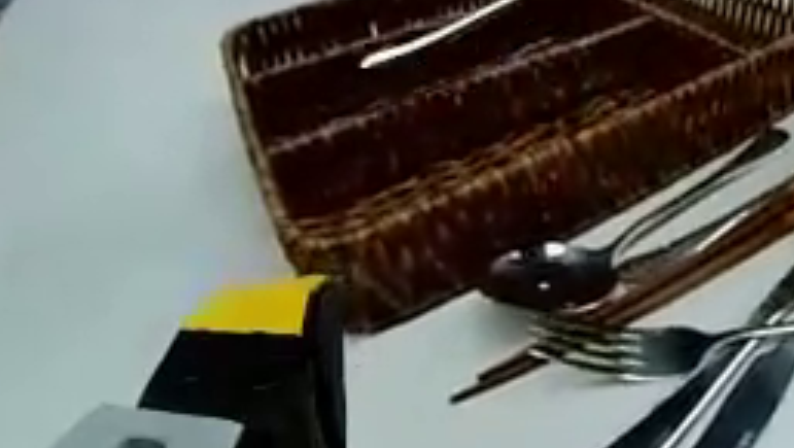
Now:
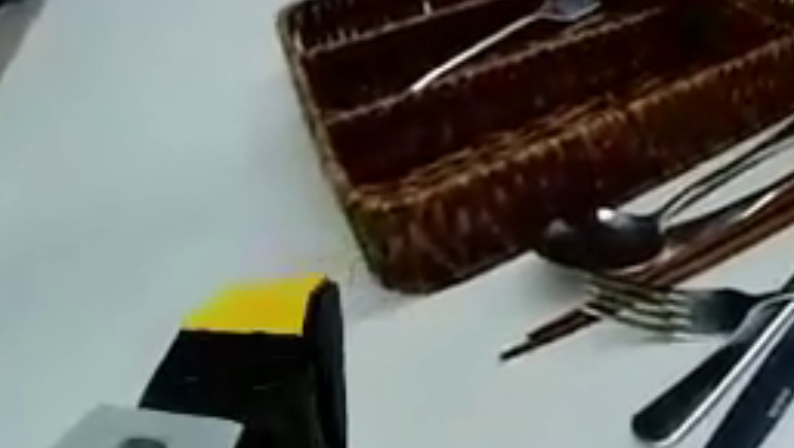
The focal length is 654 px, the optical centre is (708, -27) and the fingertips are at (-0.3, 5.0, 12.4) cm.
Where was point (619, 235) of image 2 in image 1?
[569, 271]
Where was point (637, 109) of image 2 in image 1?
[585, 139]
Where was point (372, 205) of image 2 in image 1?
[310, 243]
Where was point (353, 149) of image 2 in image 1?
[295, 181]
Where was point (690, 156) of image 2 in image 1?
[642, 186]
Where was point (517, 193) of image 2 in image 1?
[461, 228]
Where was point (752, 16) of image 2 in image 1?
[705, 39]
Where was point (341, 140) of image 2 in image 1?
[283, 172]
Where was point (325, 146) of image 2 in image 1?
[266, 179]
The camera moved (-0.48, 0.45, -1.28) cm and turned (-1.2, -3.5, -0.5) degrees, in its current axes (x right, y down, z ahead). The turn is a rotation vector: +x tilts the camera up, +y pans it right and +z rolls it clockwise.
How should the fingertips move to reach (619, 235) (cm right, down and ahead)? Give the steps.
Match in image 1: (569, 271)
Lens distortion: too large to triangulate
Depth: about 25.3 cm
Right of the camera: about -3.7 cm
Down from the camera: about 10.8 cm
Offset = (right, down, depth) - fingertips = (-3.7, 10.8, 25.3) - (-0.3, 5.0, 12.4) = (-3.4, 5.8, 12.9) cm
Between the fingers? no
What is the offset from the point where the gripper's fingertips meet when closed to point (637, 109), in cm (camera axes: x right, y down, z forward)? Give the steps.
Match in image 1: (585, 139)
Lens distortion: too large to triangulate
Depth: about 28.5 cm
Right of the camera: about -3.1 cm
Down from the camera: about 6.1 cm
Offset = (right, down, depth) - fingertips = (-3.1, 6.1, 28.5) - (-0.3, 5.0, 12.4) = (-2.8, 1.1, 16.1) cm
Between the fingers? no
